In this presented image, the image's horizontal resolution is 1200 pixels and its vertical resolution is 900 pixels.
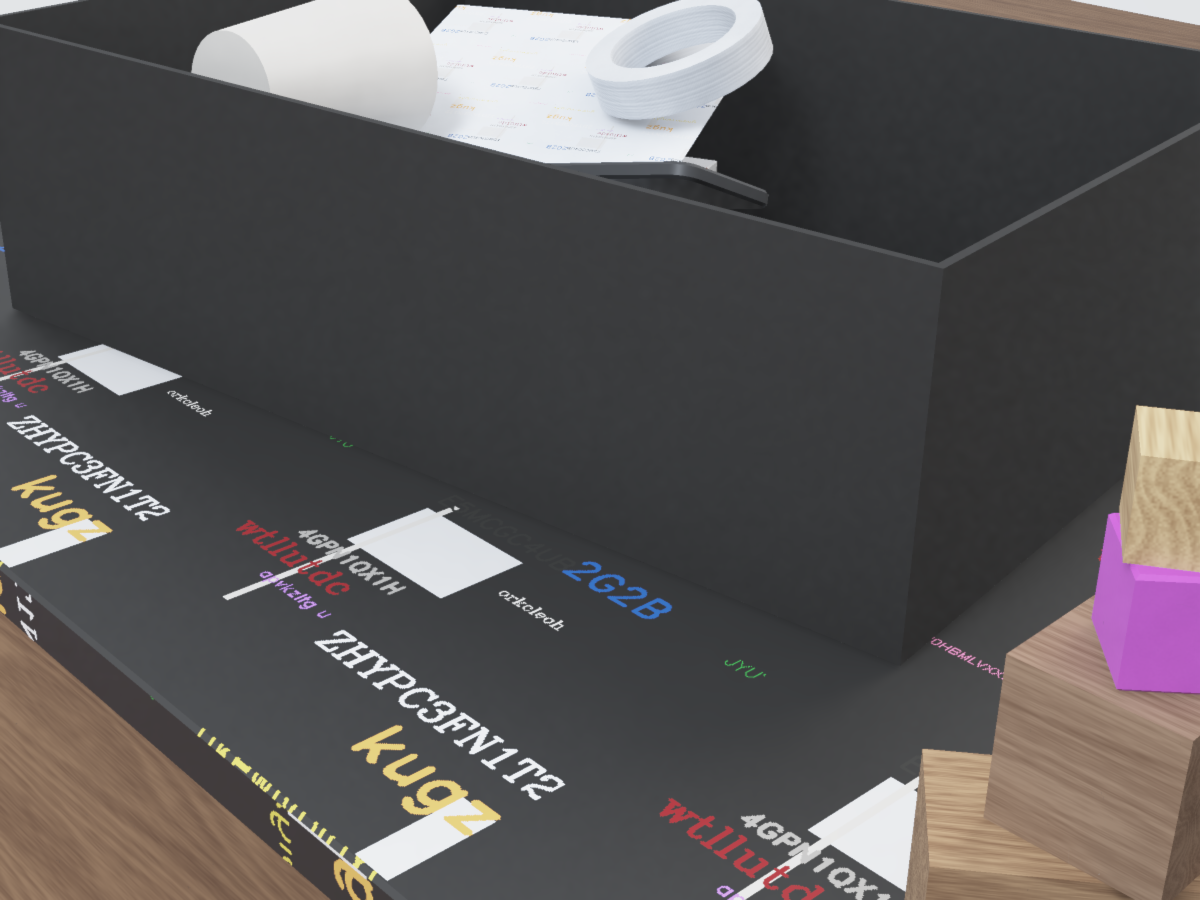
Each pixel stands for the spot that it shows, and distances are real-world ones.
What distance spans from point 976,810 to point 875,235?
25.43 inches

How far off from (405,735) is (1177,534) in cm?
31.5

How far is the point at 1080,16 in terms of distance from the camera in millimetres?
5676

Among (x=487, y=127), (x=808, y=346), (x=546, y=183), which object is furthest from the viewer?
(x=487, y=127)

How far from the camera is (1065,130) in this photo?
1008 millimetres

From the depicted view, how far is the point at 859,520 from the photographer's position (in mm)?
695

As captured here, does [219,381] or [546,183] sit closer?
[546,183]

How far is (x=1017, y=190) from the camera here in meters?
1.04

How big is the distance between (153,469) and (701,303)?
306mm

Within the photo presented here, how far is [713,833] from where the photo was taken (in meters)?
0.61

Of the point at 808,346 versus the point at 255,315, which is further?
the point at 255,315

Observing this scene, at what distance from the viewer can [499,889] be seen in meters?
0.58

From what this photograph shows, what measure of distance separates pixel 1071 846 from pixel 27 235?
0.72 metres

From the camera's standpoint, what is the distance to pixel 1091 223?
0.73 m

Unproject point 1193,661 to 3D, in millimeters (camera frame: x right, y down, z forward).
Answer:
(158, 56, 467)

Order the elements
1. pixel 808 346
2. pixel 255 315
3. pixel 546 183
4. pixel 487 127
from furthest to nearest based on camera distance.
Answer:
1. pixel 487 127
2. pixel 255 315
3. pixel 546 183
4. pixel 808 346

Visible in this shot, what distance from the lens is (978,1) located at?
5.86m

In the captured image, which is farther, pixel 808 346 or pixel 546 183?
pixel 546 183

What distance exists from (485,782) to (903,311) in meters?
0.23

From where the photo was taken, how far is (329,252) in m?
0.84

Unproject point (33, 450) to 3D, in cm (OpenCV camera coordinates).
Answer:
(-28.2, 0.0, 87.1)

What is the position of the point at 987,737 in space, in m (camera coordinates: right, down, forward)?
(0.147, 0.109, 0.665)

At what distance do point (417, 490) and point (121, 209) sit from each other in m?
0.24
